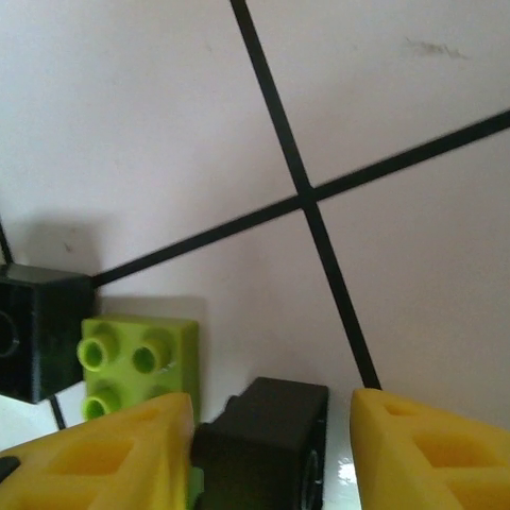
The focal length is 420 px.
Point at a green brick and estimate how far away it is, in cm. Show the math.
Position in the image: (137, 360)
Edge pixels: (83, 366), (198, 369)
Span in the image = √((198 − 83)² + (369 − 366)²) = 115 px
Physical span ≈ 3.0 cm
Distance from the camera = focal length × physical span / span in the image = 420 × 3.0 / 115 = 11.0 cm
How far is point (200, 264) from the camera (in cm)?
11.4
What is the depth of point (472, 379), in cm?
9.4
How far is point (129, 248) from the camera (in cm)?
12.1
